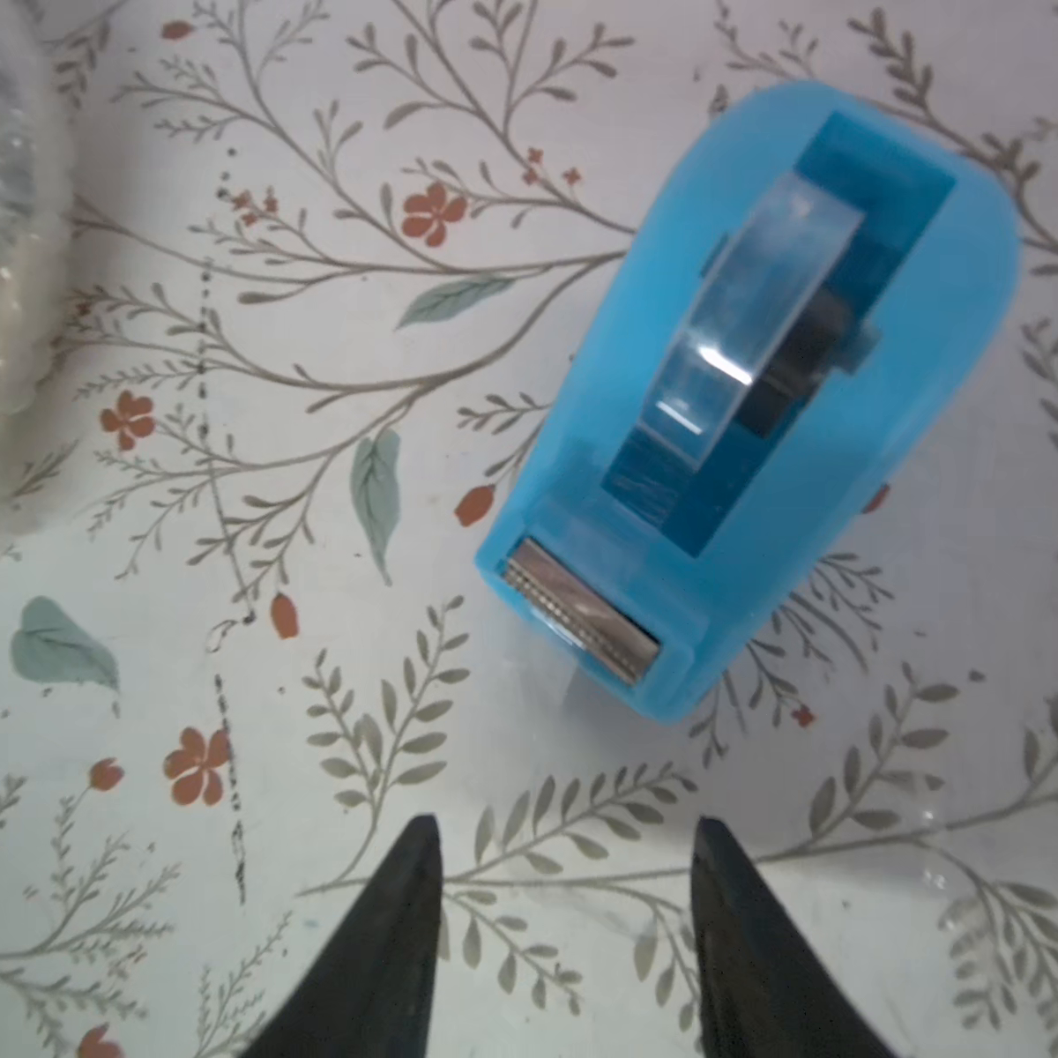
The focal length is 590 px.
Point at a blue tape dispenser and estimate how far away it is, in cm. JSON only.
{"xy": [804, 306], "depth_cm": 7.7}
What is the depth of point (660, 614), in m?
0.092
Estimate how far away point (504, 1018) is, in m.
0.120
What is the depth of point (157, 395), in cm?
14.9
